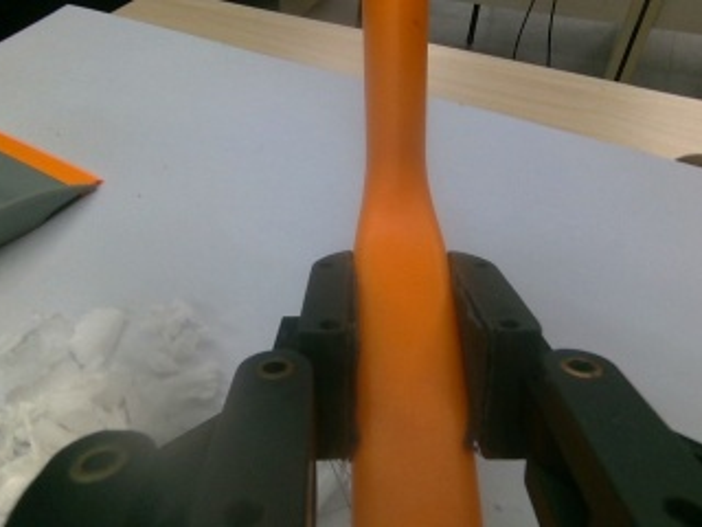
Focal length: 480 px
Of the point at (459, 38) and the point at (205, 271), which is a longer way from the camera?
a: the point at (459, 38) b: the point at (205, 271)
a: the point at (459, 38)

Of the point at (378, 398) and the point at (330, 233), which is a longer way from the camera?
a: the point at (330, 233) b: the point at (378, 398)
a: the point at (330, 233)

Of the point at (602, 301) and the point at (301, 378), which is a longer way from the camera?
a: the point at (602, 301) b: the point at (301, 378)
a: the point at (602, 301)

